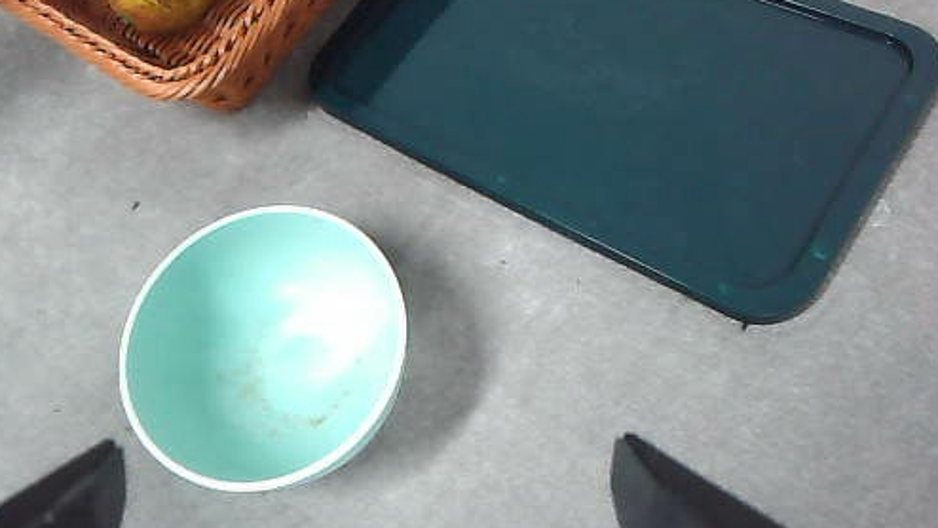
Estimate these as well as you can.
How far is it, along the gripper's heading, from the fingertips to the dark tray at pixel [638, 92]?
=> 30.7 cm
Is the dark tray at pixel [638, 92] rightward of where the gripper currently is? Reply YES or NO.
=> YES
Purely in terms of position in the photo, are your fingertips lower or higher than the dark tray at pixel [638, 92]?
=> lower
